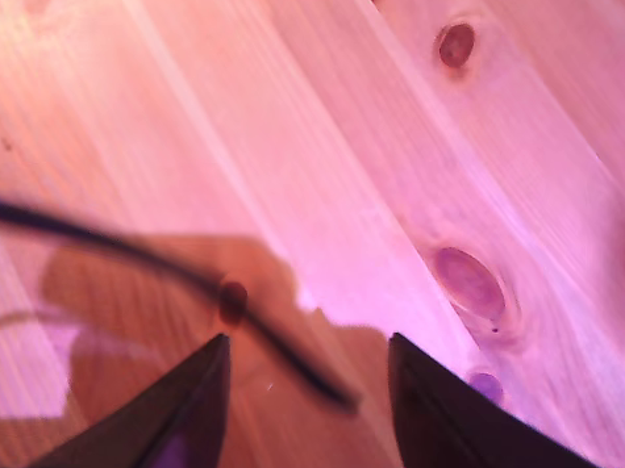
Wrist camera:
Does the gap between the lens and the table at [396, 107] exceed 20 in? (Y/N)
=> N
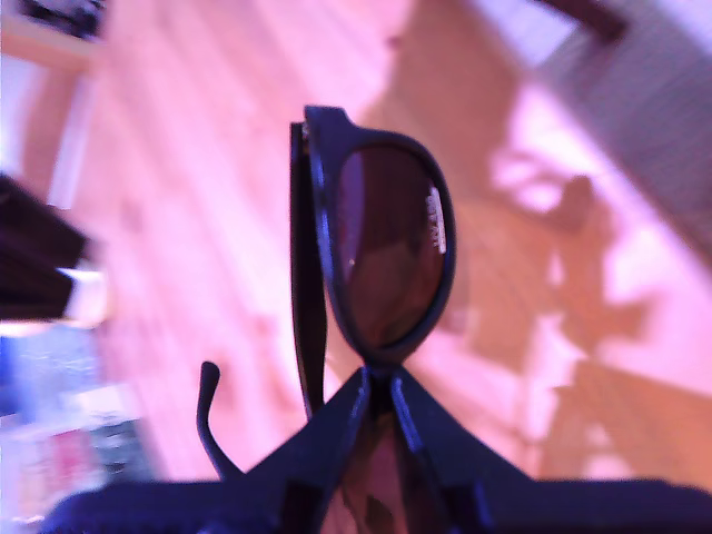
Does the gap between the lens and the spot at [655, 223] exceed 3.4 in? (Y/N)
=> Y
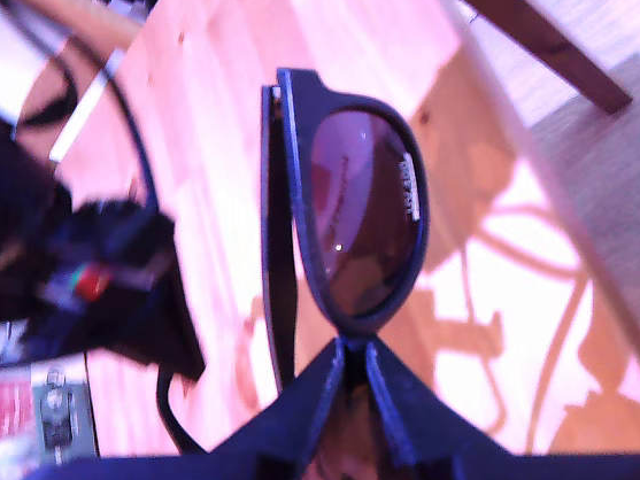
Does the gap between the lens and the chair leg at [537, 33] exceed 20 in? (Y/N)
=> Y
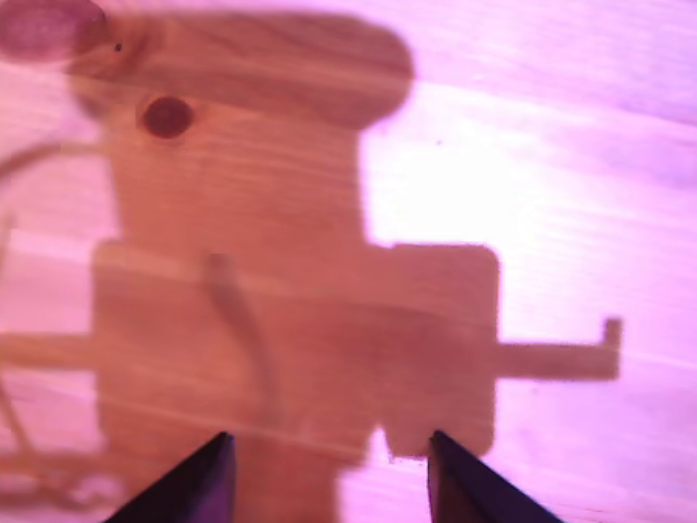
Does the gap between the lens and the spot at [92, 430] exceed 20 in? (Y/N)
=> N
